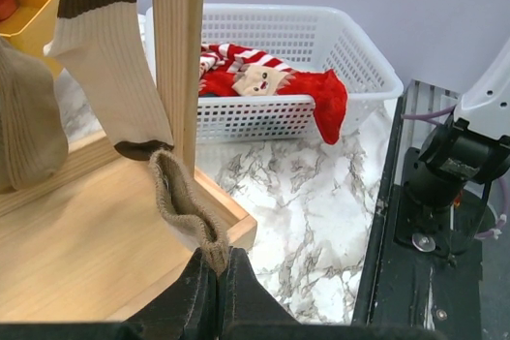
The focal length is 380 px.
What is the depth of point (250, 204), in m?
0.505
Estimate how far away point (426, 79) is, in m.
0.730
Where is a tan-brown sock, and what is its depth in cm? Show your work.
Pixel: (189, 218)
Opposite edges: (169, 225), (202, 204)
Apparent size = sqrt((202 - 169)**2 + (225 - 204)**2) = 39 px
Actual size ~ 1.4 cm
Depth = focal length * actual size / apparent size = 380 * 1.4 / 39 = 13.6 cm
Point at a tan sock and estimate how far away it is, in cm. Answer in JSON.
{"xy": [34, 136], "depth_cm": 38.5}
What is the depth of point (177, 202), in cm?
13.7
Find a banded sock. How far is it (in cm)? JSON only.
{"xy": [96, 44], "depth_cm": 30.7}
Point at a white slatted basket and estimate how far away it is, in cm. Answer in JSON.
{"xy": [315, 39], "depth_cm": 69.4}
